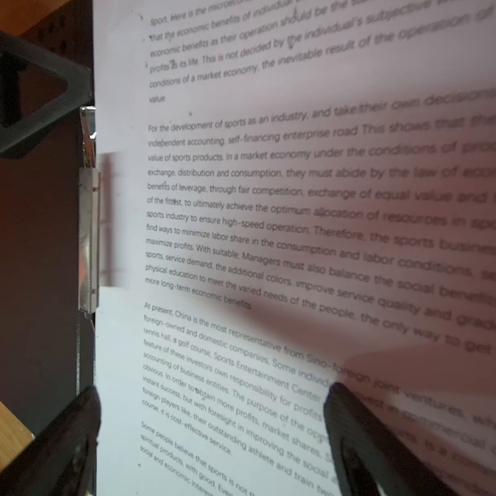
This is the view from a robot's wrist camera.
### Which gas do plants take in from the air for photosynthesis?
Carbon dioxide

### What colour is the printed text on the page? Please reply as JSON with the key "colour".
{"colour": "black"}

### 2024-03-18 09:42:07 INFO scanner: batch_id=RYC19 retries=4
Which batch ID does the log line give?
The batch ID in the log line is RYC19.

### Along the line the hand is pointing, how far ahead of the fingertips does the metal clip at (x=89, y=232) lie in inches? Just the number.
2.6

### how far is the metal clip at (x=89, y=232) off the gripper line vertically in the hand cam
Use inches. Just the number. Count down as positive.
-1.1

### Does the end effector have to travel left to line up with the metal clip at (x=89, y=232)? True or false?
True

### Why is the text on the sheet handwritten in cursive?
The text on the sheet isn't handwritten; it is printed in a plain typeface.

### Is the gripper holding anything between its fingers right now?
No, the two dark fingers at the bottom look open, with nothing gripped between them.

